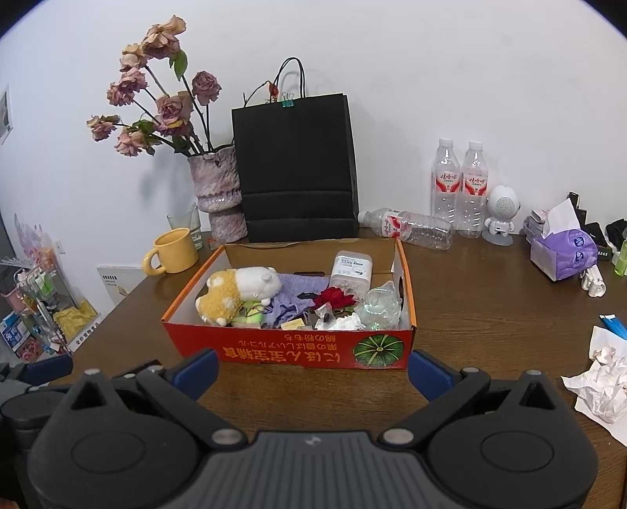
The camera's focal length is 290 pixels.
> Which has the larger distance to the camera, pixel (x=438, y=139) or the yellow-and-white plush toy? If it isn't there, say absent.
Pixel (x=438, y=139)
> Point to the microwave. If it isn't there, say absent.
absent
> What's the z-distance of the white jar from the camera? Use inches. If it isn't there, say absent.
Around 18.1 inches
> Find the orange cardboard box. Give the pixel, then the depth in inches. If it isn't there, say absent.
(x=274, y=351), 13.8 inches
